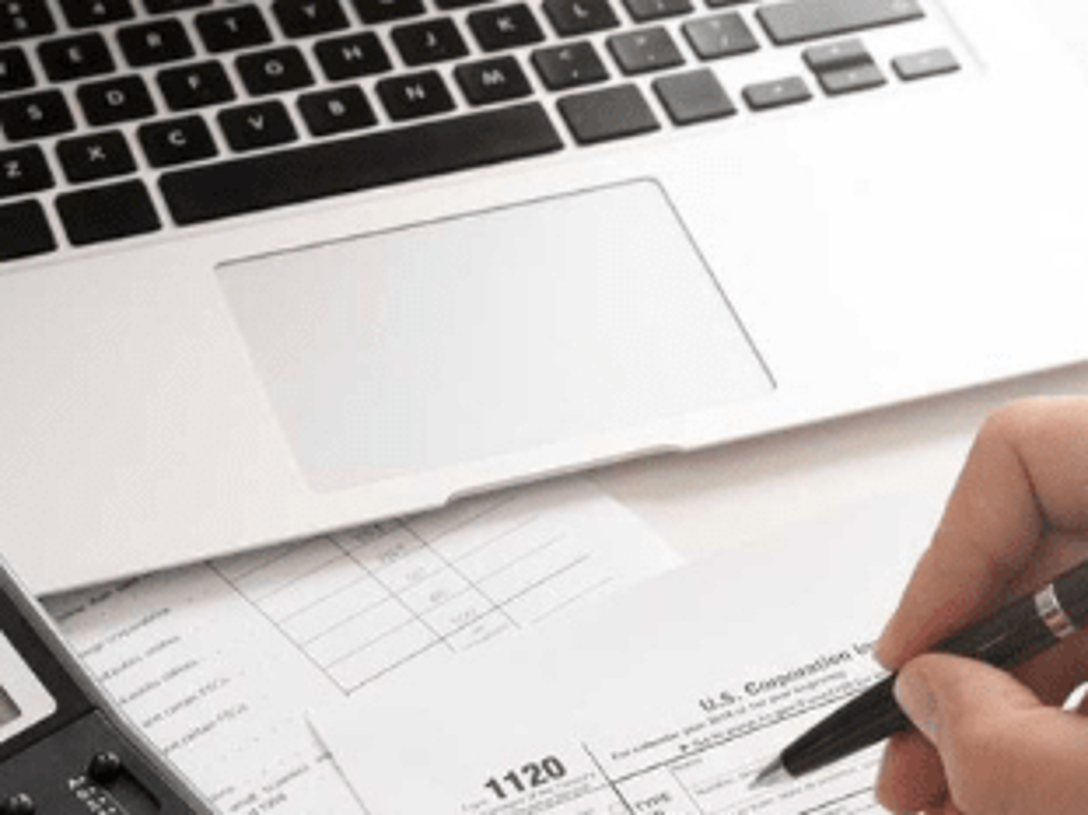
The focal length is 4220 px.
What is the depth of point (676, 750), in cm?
86.3
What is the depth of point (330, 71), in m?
1.00
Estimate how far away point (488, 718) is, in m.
0.87
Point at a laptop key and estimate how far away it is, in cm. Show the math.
Pixel: (358, 162)
Edges: (169, 201), (554, 124)
Size in pixels = sqrt((554 - 169)**2 + (201 - 124)**2) = 393 px
True size ~ 9.1 cm
Distance from the camera = focal length * true size / size in pixels = 4220 * 9.1 / 393 = 97.7 cm
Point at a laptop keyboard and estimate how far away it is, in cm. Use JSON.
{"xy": [313, 54], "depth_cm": 100.4}
